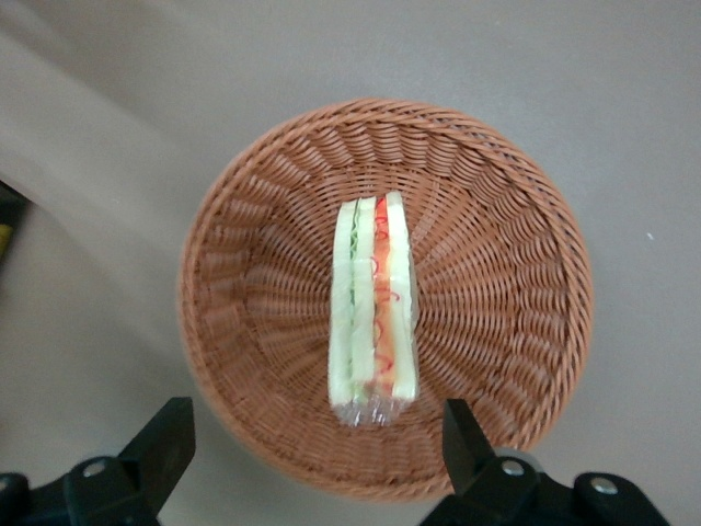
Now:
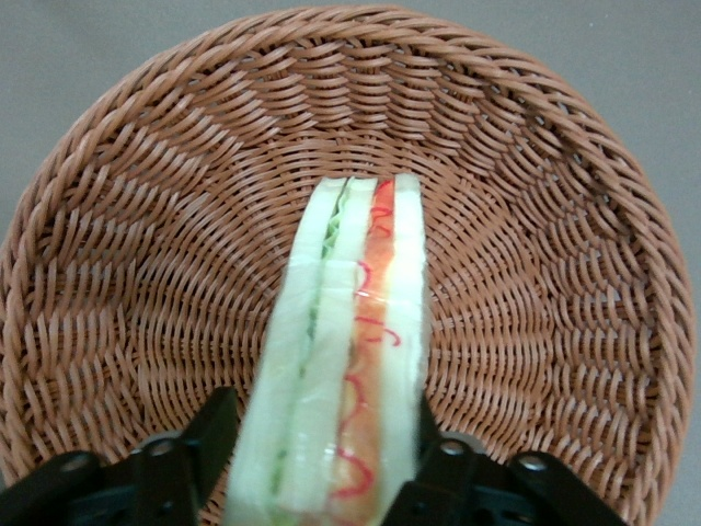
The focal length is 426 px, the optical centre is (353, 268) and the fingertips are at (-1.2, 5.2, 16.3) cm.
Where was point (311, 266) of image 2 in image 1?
[346, 265]
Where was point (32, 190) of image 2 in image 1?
[198, 218]
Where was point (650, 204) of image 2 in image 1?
[547, 186]
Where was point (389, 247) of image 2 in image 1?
[387, 245]
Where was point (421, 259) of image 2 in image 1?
[406, 248]
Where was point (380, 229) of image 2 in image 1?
[381, 233]
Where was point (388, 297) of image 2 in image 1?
[390, 275]
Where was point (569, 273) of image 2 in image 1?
[513, 230]
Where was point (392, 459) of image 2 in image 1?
[401, 355]
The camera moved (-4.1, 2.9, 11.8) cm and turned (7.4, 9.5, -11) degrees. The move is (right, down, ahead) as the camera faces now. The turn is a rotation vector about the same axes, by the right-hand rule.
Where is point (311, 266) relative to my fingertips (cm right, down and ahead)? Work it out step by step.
Match in image 1: (346, 265)
Lens distortion: small
With the camera's turn undone = (346, 265) rotated by (-7.4, -9.5, 11) degrees = (270, 312)
Parallax in y = 312 - 266 = 46 px
Pixels from centre = 312 - 268 = 44 px
Depth = (focal length * move down - pixels from centre * move ahead) / parallax = (426 * 2.9 - 44 * 11.8) / 46 = (1235.4 - 519.2) / 46 = 716.2 / 46 = 15.6 cm
Right of the camera = (x - centre x) * depth / focal length = (311 - 353) * 15.6 / 426 = -1.5 cm
Down from the camera = (y - centre y) * depth / focal length = (266 - 268) * 15.6 / 426 = -0.1 cm
Offset = (right, down, depth) - fingertips = (-1.5, -0.1, 15.6) - (-1.2, 5.2, 16.3) = (-0.3, -5.3, -0.7) cm
Is that point where the fingertips would close? no
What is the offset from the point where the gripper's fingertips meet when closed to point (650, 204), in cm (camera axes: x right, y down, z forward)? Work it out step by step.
Match in image 1: (547, 186)
Lens distortion: small
With the camera's turn undone = (547, 186) rotated by (-7.4, -9.5, 11) degrees = (472, 274)
Parallax in x = 472 - 650 = -178 px
Pixels from centre = 472 - 353 = 119 px
Depth = (focal length * move right - pixels from centre * move ahead) / parallax = (426 * (-4.1) - 119 * 11.8) / (-178) = (-1746.6 - 1404.2) / (-178) = -3150.8 / (-178) = 17.7 cm
Right of the camera = (x - centre x) * depth / focal length = (650 - 353) * 17.7 / 426 = 12.3 cm
Down from the camera = (y - centre y) * depth / focal length = (204 - 268) * 17.7 / 426 = -2.7 cm
Offset = (right, down, depth) - fingertips = (12.3, -2.7, 17.7) - (-1.2, 5.2, 16.3) = (13.5, -7.9, 1.4) cm
Is that point where the fingertips would close? no
